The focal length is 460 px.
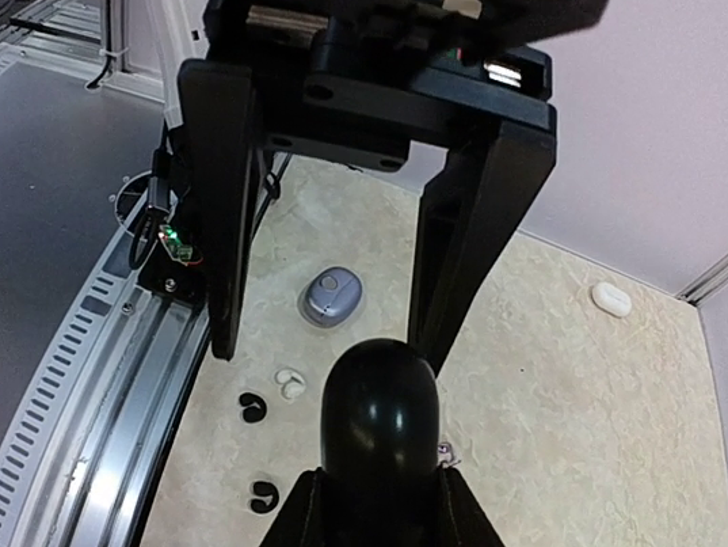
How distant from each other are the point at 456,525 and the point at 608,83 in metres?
0.55

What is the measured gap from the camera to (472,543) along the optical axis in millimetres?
65

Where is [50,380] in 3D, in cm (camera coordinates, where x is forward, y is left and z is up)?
(32.7, 26.8, -9.4)

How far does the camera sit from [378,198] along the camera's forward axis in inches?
22.06

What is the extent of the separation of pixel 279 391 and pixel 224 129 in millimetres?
321

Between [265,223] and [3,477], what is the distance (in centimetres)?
36.1

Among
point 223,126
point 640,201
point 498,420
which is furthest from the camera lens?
point 640,201

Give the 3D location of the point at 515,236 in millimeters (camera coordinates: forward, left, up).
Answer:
(597, -204, 48)

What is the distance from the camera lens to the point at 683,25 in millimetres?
378

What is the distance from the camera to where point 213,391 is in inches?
14.74

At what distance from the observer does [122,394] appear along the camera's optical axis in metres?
0.35

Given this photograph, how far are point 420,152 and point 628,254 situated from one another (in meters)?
0.39

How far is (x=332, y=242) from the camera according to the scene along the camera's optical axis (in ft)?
1.65

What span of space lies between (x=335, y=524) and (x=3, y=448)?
0.36 metres

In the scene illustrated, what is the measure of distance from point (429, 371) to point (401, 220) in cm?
46.6

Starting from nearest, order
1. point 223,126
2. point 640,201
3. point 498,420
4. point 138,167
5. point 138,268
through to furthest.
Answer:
point 223,126 → point 138,268 → point 498,420 → point 138,167 → point 640,201

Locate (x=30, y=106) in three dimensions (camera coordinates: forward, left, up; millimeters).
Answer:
(475, 444, 214)

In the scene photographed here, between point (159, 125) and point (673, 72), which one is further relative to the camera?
point (159, 125)

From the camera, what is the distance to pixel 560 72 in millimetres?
469

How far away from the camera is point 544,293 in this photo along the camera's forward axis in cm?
55.6

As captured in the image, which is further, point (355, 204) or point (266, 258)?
point (355, 204)

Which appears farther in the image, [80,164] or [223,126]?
[80,164]

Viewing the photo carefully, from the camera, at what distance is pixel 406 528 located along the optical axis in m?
0.08
